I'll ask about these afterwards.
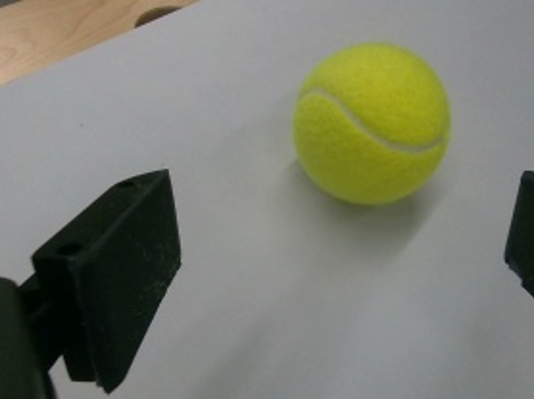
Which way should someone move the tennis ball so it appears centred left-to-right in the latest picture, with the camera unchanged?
left

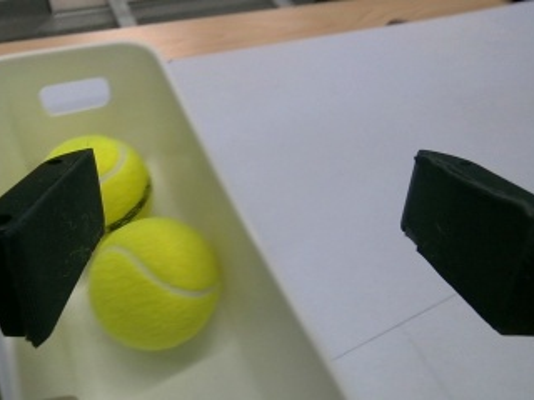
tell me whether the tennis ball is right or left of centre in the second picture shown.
left

